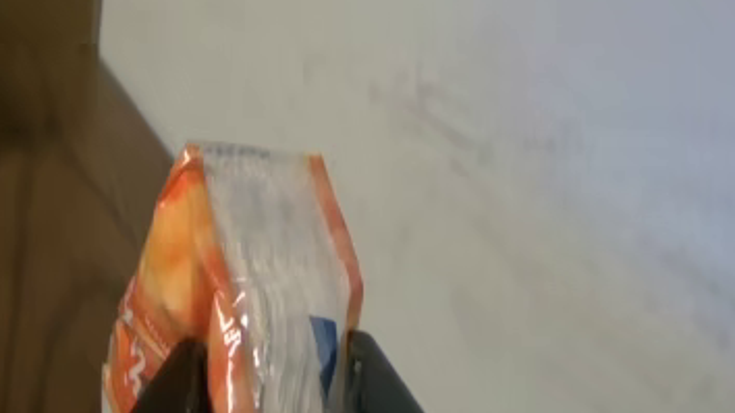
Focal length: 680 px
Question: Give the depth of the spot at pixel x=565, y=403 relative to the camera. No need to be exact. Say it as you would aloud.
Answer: Twenty-four centimetres.

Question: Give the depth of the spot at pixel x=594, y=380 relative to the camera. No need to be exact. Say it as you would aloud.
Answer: Twenty-three centimetres.

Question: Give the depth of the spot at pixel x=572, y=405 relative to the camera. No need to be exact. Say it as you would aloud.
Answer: Twenty-three centimetres.

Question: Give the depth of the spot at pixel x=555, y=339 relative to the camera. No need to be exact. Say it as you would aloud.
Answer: Twenty-four centimetres.

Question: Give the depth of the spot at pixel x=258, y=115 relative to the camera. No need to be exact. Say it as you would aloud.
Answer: Forty-two centimetres.

